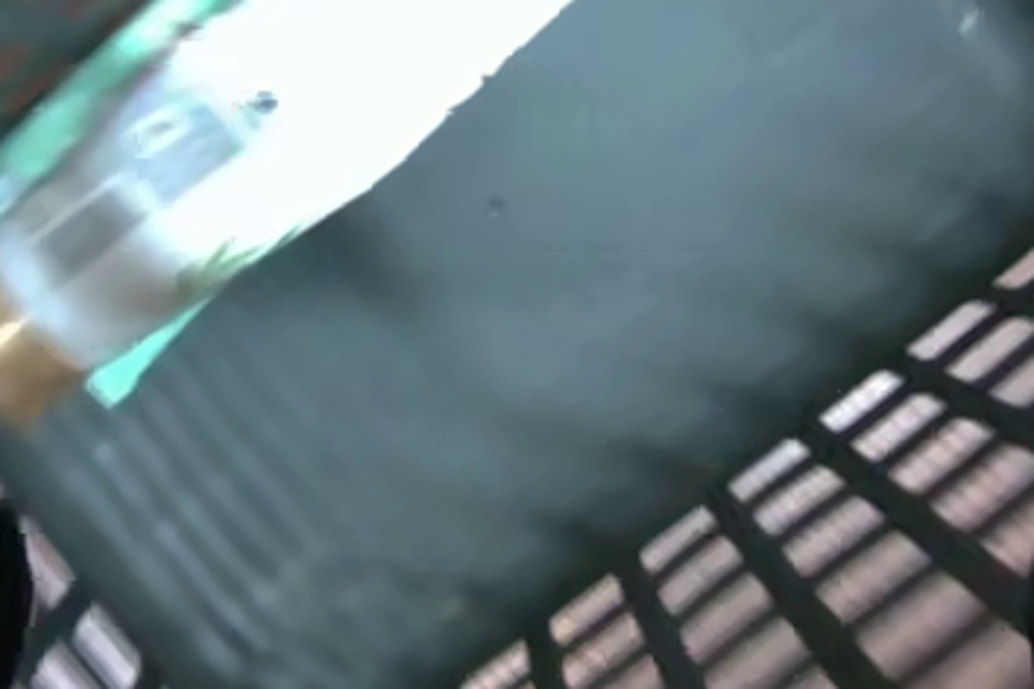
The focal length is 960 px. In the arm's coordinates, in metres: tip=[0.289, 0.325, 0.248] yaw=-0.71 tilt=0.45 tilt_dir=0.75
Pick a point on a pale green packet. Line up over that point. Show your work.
Pale green packet: pixel (65, 109)
Going straight down, the gripper lands at: (479, 316)
Error right in the image ~ -0.128 m
Error up in the image ~ 0.066 m
Image right, in the arm's axes = (cos(yaw), sin(yaw)) = (cos(-0.71), sin(-0.71)) = (0.758, -0.652)
Image up, in the arm's axes = (-sin(yaw), cos(yaw)) = (0.652, 0.758)
Move = error right * image right + error up * image up = -0.128 * (0.758, -0.652) + 0.066 * (0.652, 0.758) = (-0.054, 0.133) m
Target = tip + move = (0.289, 0.325) + (-0.054, 0.133) = (0.235, 0.458) m
Length of the move = sqrt((-0.054)**2 + 0.133**2) = 0.144 m
Lined up before the move (within 0.02 m)? 0.144 >= 0.02, so no
